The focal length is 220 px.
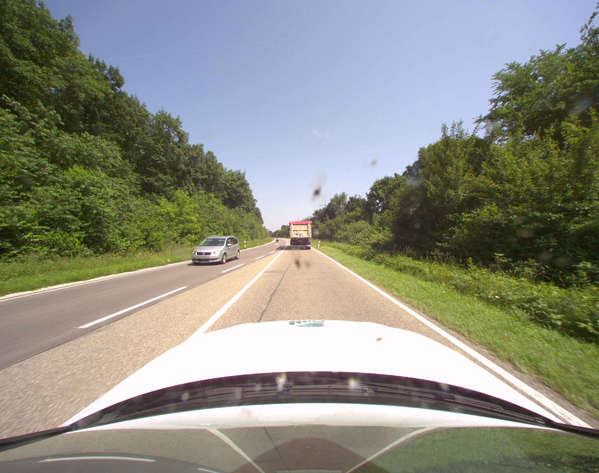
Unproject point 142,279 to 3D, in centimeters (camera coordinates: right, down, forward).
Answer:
(-622, 168, 863)

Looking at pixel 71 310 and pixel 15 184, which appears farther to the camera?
pixel 15 184

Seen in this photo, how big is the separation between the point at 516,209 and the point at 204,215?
26.2m

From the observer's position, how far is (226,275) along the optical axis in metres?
9.32

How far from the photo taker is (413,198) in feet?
47.8

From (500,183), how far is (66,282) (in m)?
18.6

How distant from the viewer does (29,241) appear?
33.0 ft

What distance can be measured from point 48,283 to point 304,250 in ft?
69.4

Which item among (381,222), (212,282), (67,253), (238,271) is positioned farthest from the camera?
(381,222)

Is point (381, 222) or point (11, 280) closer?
point (11, 280)

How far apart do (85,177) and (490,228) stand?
798 inches

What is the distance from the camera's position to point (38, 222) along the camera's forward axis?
10.6 metres

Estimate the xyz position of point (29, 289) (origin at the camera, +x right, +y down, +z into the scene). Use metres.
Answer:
(-8.47, 1.67, 6.93)

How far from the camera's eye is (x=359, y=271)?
9827 millimetres

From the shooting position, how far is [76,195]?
1186cm

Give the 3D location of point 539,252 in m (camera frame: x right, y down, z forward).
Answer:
(7.54, 0.53, 7.16)

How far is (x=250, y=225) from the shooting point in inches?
2169

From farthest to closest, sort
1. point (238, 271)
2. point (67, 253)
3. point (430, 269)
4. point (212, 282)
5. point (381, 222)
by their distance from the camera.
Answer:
point (381, 222), point (67, 253), point (238, 271), point (430, 269), point (212, 282)

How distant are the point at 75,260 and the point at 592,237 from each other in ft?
64.8

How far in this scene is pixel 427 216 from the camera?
47.2 feet

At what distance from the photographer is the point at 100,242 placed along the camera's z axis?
15.8 m

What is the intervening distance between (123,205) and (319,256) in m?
14.1
